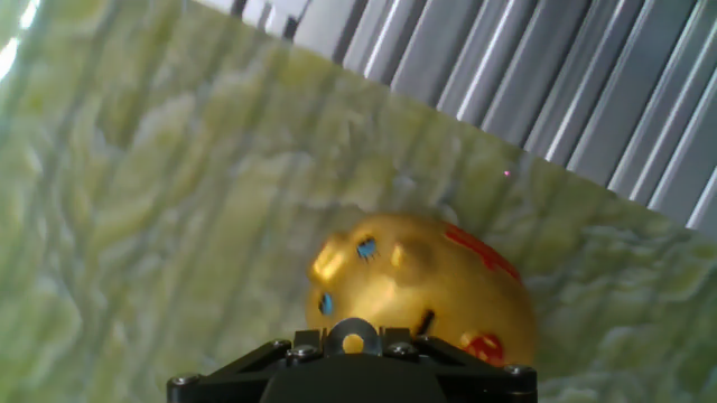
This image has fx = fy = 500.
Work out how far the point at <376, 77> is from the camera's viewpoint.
Approximately 38.0 cm
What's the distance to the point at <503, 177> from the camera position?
Approximately 39.7 cm
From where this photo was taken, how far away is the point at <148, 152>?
Approximately 37.1 cm
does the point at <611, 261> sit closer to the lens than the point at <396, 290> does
No
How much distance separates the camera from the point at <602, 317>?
Approximately 42.0 cm
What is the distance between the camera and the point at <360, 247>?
Approximately 31.7 cm
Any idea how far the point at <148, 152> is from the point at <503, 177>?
Approximately 26.9 cm
